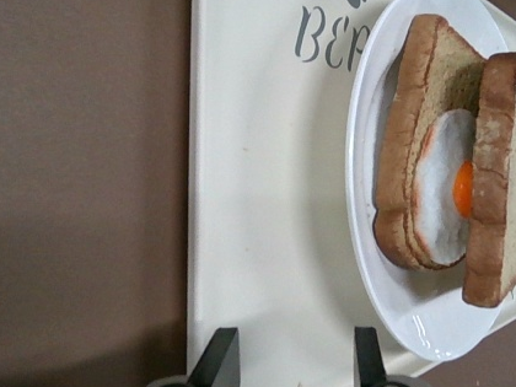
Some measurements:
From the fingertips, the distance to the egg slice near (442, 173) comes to 5.6 in.
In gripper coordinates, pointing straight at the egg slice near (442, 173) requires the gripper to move up.
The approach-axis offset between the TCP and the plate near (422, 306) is 4.6 in.
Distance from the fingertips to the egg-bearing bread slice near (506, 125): 6.1 in.
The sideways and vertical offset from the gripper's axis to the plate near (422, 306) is 2.6 in to the right and 1.1 in down.
